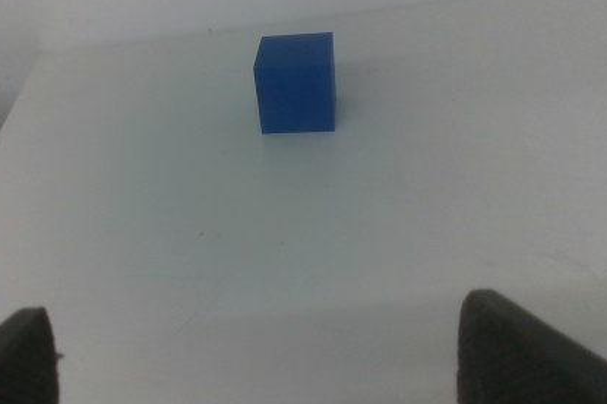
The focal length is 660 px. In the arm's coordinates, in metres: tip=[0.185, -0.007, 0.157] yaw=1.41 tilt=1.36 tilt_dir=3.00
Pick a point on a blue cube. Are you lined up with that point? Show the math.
Blue cube: at (296, 81)
Where the gripper would land if it went straight down: below the image
Error right in the image ≈ 0.023 m
Error up in the image ≈ 0.291 m
Image right, in the arm's axes = (cos(yaw), sin(yaw)) = (cos(1.41), sin(1.41)) = (0.160, 0.987)
Image up, in the arm's axes = (-sin(yaw), cos(yaw)) = (-0.987, 0.160)
Move = error right · image right + error up · image up = 0.023 · (0.160, 0.987) + 0.291 · (-0.987, 0.160) = (-0.284, 0.069) m
Target = tip + move = (0.185, -0.007) + (-0.284, 0.069) = (-0.099, 0.062) m
Distance to move = √((-0.284)² + 0.069²) = 0.292 m
Lined up (within 0.02 m)? 0.292 ≥ 0.02, so no
